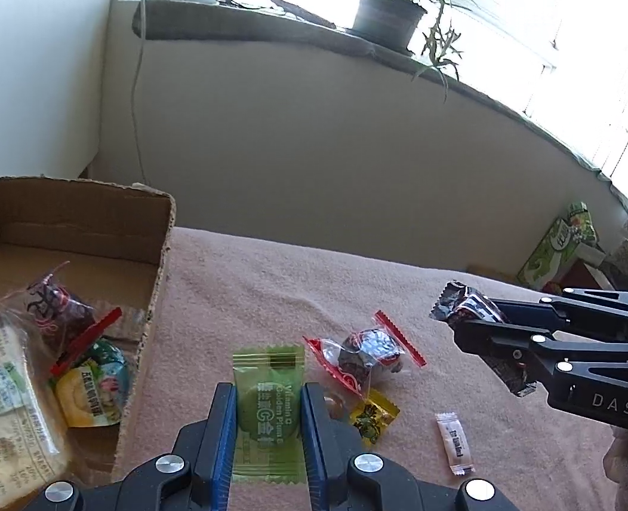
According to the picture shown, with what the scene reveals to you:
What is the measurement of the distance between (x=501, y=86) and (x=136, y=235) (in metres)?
1.75

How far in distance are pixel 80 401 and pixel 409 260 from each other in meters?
0.86

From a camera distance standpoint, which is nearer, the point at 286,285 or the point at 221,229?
the point at 286,285

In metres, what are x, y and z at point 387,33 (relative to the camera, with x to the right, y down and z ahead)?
(0.154, -0.434, 0.615)

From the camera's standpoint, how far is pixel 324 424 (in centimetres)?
9.2

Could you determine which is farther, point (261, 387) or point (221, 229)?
point (221, 229)

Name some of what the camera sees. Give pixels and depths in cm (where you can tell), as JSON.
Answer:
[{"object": "potted plant", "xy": [390, 10], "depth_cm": 57.8}, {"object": "red-edged clear snack bag", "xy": [360, 357]}, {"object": "cardboard box", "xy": [151, 285]}, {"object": "small yellow candy", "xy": [375, 416], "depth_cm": 20.8}, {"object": "small white sachet", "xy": [453, 443], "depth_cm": 21.4}, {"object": "green snack packet", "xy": [267, 410], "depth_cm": 10.9}]

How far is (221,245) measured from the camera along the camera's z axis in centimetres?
30.1

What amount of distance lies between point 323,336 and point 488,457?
0.514 feet

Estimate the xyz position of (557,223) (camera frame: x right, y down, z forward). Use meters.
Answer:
(0.724, -0.116, 0.915)

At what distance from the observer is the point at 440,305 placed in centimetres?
18.9

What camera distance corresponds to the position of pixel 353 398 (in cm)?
21.9

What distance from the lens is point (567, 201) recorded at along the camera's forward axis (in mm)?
884

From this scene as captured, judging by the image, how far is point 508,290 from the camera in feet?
1.33

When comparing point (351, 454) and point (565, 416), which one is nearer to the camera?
point (351, 454)

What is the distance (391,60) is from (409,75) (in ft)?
0.15

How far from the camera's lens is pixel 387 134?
2.316ft

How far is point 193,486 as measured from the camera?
0.07 m
